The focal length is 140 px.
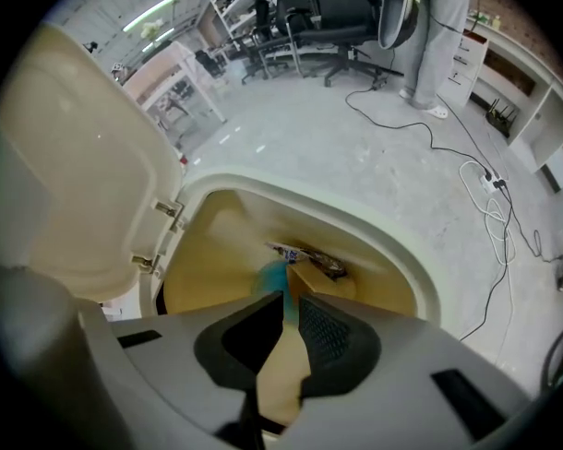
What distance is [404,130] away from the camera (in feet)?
1.44

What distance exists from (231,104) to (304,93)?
2.620 ft

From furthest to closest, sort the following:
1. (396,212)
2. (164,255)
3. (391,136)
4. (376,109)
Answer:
(376,109)
(391,136)
(396,212)
(164,255)

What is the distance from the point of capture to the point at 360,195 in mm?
440

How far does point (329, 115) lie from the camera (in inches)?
24.22

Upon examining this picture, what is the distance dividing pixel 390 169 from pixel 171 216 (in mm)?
637

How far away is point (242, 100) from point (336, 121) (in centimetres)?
104.2

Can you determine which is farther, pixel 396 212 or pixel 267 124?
pixel 267 124

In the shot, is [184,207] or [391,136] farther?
[391,136]

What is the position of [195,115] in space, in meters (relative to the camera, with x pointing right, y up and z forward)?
(-1.221, 1.502, 1.491)

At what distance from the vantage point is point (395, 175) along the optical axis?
1.349ft

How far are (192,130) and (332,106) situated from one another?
4.852 ft

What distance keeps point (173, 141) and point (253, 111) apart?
1.20 meters

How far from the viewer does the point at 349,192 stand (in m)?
0.46

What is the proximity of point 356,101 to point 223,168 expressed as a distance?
95.3cm

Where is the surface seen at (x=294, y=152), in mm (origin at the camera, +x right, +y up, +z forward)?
(59, 334, 600)

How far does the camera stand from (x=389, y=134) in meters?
0.46

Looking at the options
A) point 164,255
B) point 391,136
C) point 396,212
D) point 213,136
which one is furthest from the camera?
point 213,136

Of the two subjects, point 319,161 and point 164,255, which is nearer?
point 164,255

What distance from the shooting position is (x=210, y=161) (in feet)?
2.69

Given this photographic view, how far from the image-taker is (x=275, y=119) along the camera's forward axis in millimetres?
748

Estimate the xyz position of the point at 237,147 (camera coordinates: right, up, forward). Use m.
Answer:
(-0.269, 0.469, 0.767)

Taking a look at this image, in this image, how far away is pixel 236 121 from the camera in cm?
91.2
